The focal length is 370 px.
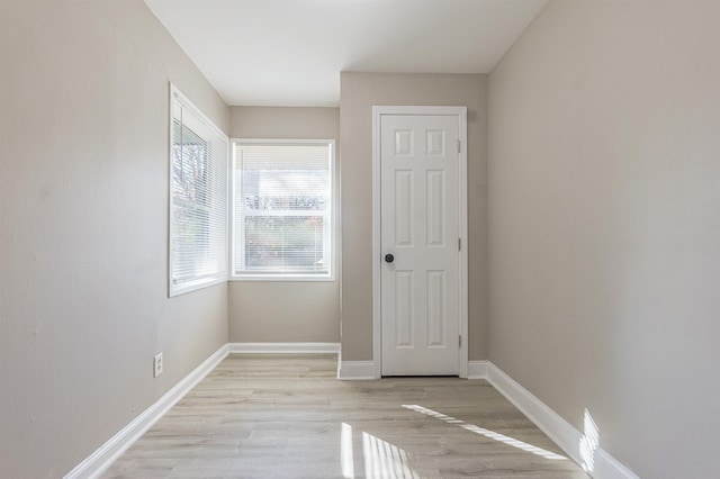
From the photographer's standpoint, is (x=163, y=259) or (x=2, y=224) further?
(x=163, y=259)

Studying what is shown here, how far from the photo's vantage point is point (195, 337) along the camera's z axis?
281 cm

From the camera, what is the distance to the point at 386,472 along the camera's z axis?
1688mm

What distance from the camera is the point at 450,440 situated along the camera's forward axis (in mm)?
1957

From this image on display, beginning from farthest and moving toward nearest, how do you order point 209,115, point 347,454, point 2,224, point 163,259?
1. point 209,115
2. point 163,259
3. point 347,454
4. point 2,224

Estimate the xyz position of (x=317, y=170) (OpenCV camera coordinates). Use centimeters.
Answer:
(-43, -71, 374)

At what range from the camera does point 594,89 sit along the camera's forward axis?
5.57 feet

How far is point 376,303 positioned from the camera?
115 inches

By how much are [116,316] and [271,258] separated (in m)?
1.94

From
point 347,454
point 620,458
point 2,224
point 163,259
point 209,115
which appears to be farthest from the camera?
point 209,115

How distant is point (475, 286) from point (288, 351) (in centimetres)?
191

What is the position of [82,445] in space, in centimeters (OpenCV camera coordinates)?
(-121, 90, 160)

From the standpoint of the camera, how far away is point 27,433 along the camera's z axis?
133 centimetres

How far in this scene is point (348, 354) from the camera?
2902 millimetres

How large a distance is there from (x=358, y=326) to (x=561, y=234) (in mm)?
1630

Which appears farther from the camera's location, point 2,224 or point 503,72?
point 503,72

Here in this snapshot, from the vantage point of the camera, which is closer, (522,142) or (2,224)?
(2,224)

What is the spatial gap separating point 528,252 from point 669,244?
1.00 m

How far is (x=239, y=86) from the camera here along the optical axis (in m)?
3.21

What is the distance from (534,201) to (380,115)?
1373 millimetres

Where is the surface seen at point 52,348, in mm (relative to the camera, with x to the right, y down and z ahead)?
(-1211, 427, 1438)

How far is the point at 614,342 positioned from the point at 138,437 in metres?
2.41

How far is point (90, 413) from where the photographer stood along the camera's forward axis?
1.65 metres
